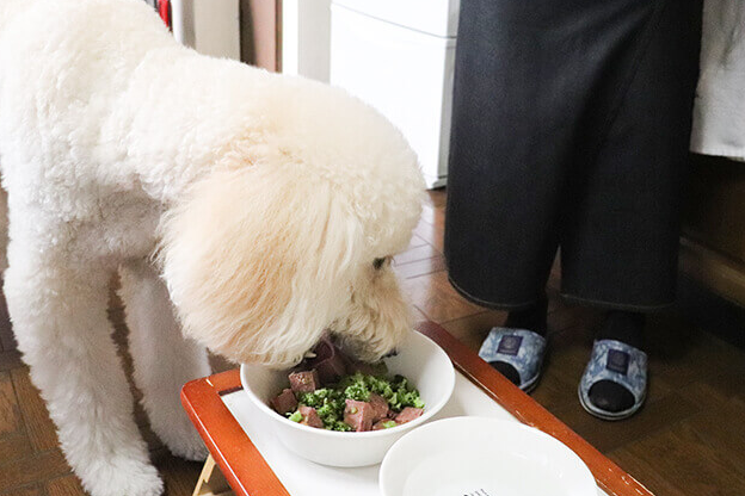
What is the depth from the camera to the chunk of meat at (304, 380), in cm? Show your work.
Edge pixels: (288, 381), (319, 381)
Physical size across the line of sight ≈ 3.6 cm
Size in pixels = 319 − 288 = 31 px
Focal length ≈ 770 px
Distance from the camera = focal length × physical size ÷ size in pixels = 770 × 3.6 ÷ 31 = 89.4 cm
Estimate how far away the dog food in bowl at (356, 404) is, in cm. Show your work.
Edge pixels: (273, 398), (423, 407)
Physical size across the line of sight ≈ 17.7 cm
Size in pixels = √((423 − 273)² + (407 − 398)²) = 150 px
Distance from the camera = focal length × physical size ÷ size in pixels = 770 × 17.7 ÷ 150 = 90.9 cm
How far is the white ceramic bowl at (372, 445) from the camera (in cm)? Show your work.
Edge pixels: (256, 409), (455, 370)
Physical size across the line of sight ≈ 23.3 cm
Size in pixels = √((455 − 256)² + (409 − 370)²) = 203 px
Distance from the camera = focal length × physical size ÷ size in pixels = 770 × 23.3 ÷ 203 = 88.4 cm
